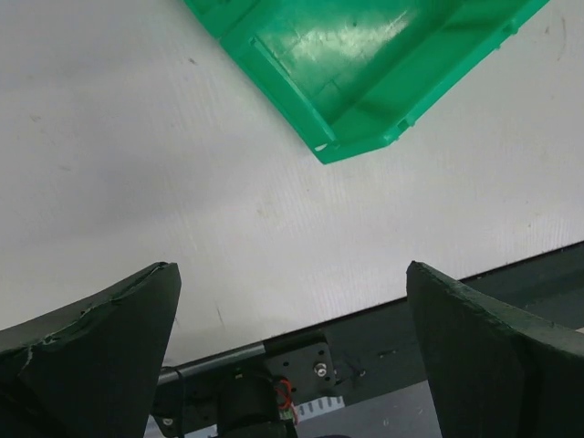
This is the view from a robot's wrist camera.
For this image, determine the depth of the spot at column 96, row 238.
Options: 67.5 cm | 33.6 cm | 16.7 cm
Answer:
33.6 cm
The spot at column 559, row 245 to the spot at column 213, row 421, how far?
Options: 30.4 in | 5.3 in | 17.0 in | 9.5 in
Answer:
17.0 in
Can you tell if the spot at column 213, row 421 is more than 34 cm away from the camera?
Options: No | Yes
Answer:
Yes
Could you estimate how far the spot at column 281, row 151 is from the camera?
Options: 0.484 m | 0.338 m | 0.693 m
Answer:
0.338 m
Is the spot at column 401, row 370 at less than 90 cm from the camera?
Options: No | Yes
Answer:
Yes
